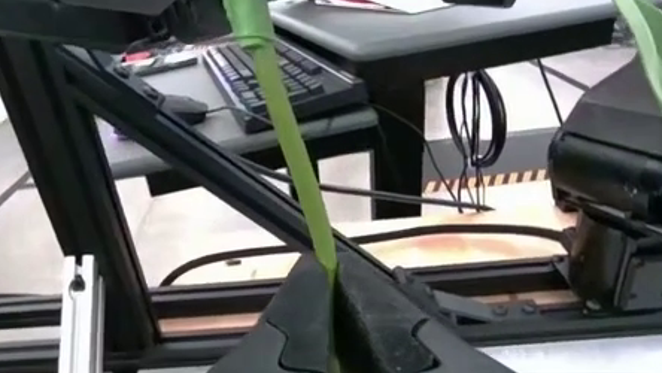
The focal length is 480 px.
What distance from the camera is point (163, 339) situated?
0.316m

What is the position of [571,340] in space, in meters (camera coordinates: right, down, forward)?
(0.151, 0.098, 0.316)

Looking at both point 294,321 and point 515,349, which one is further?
point 515,349

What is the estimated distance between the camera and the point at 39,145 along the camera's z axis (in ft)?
0.830

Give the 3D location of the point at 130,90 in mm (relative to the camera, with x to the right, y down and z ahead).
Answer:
(-109, -52, 252)

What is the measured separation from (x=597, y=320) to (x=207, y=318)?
25.8 centimetres

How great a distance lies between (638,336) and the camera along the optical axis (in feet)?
1.048

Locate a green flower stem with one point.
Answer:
[285,120]

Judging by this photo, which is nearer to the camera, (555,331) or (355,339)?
(355,339)

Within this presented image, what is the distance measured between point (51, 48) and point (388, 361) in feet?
0.799

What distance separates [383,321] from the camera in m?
0.073

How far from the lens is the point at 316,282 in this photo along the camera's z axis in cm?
8.8

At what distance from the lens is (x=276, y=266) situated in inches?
14.62

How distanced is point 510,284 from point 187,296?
0.228 metres

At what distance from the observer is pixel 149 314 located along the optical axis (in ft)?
1.023

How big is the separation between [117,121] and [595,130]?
282mm

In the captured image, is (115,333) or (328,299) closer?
(328,299)

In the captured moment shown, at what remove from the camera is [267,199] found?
289mm
